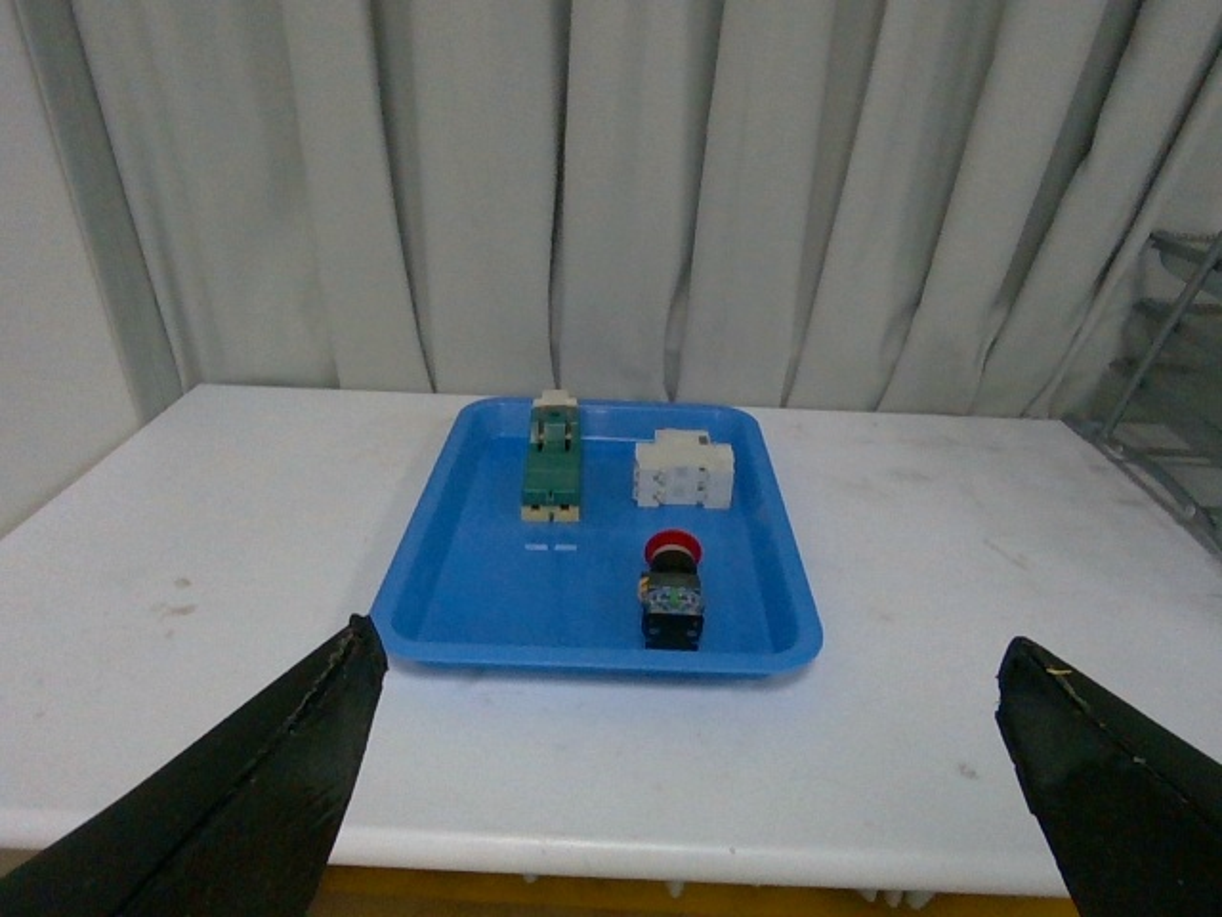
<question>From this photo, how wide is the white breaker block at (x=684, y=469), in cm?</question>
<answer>7.7cm</answer>
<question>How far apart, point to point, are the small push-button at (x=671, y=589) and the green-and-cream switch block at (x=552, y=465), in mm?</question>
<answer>177mm</answer>
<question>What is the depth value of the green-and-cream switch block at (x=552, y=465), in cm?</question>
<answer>59.9cm</answer>
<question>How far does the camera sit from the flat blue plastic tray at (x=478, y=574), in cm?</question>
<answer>53.0cm</answer>
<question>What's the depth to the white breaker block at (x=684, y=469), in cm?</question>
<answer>58.9cm</answer>
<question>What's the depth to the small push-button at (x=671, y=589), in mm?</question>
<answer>461mm</answer>
